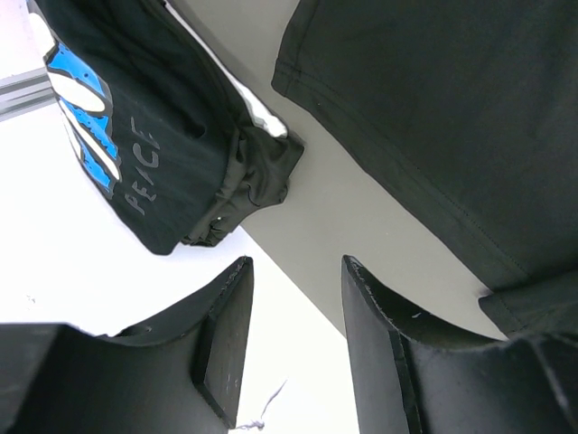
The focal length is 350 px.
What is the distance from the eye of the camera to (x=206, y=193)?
0.31 metres

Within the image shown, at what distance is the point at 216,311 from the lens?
0.09 m

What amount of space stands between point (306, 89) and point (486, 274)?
0.550 ft

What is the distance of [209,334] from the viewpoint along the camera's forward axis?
0.08 metres

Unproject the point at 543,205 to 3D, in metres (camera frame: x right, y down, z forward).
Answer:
(0.130, -0.006, 0.182)

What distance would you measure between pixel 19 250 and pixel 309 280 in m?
0.30

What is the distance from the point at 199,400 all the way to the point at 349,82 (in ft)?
0.63

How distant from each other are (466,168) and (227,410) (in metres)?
0.17

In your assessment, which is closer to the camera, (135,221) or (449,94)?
(449,94)

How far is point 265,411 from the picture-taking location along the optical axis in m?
0.40

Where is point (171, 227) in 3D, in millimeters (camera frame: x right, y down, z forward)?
(-126, 10, 362)

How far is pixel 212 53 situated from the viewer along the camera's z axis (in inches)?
10.57

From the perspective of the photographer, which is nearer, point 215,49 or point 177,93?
point 177,93

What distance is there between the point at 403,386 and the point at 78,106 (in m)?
0.33

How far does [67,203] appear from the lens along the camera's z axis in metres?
0.40

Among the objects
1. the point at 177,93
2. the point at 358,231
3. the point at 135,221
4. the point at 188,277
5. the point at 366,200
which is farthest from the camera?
the point at 188,277

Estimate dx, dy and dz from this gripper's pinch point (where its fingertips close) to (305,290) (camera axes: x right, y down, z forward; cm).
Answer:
(1.2, 6.1, 23.8)

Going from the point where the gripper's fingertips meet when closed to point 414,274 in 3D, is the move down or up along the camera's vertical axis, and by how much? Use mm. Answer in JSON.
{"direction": "down", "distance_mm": 24}

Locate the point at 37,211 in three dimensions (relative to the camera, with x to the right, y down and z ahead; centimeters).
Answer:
(-28.4, -0.7, 38.6)

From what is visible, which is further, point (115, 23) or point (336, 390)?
point (336, 390)

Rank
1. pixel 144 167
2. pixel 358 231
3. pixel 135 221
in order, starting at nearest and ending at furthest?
pixel 358 231 < pixel 144 167 < pixel 135 221

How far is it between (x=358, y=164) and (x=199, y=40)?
0.15 meters

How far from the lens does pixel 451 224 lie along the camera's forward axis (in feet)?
0.73

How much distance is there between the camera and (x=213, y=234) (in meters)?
0.43

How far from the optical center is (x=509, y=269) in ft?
0.70

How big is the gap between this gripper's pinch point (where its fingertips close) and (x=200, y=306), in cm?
6.4

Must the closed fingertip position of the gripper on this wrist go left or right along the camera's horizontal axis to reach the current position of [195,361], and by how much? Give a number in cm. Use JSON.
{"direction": "left", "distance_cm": 2.0}
